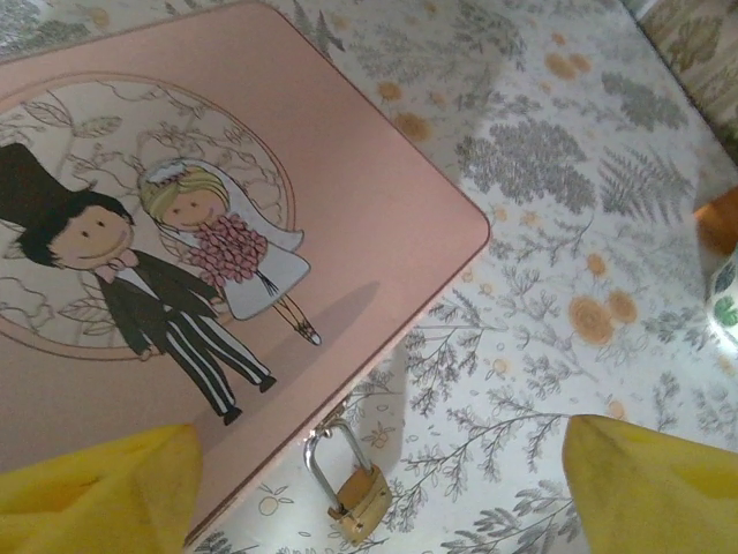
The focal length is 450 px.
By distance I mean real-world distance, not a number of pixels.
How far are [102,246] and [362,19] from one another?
0.345m

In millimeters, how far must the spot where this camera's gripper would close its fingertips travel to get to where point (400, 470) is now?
159

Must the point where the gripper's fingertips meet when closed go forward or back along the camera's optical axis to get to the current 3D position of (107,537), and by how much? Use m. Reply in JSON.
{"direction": "back", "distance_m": 0.029}

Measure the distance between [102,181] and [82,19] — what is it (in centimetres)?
21.3

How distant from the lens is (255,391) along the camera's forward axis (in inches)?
5.79

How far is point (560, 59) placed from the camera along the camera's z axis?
49.7cm

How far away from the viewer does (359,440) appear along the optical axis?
0.778 ft

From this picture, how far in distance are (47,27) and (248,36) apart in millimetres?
164

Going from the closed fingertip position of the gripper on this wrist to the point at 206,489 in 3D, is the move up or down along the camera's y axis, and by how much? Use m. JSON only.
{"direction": "down", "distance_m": 0.028}

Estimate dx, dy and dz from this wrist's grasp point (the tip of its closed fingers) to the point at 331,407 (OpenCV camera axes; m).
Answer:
(-0.016, 0.010, 0.061)

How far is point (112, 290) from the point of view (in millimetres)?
145

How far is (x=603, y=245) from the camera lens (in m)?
0.380

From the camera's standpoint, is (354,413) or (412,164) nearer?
(412,164)

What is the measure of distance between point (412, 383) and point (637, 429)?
0.603 feet

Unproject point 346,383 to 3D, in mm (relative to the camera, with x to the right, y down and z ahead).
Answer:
(-9, 38, 159)

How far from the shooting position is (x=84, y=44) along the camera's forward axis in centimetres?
18.2

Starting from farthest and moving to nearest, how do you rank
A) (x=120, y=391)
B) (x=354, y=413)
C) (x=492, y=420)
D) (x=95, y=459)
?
(x=492, y=420) > (x=354, y=413) > (x=120, y=391) > (x=95, y=459)

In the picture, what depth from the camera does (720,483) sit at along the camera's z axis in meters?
0.071

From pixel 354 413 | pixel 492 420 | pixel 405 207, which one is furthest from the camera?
pixel 492 420

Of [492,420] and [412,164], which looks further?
[492,420]

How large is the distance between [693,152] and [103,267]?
601 mm

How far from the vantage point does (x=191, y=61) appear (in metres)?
0.197

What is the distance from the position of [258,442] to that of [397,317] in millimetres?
69

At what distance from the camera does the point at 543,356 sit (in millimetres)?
305

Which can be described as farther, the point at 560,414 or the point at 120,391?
the point at 560,414

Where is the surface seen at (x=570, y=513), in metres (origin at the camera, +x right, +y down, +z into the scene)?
(0.116, 0.138, 0.261)

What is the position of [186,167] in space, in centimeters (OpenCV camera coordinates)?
(-7.2, -4.3, 17.3)
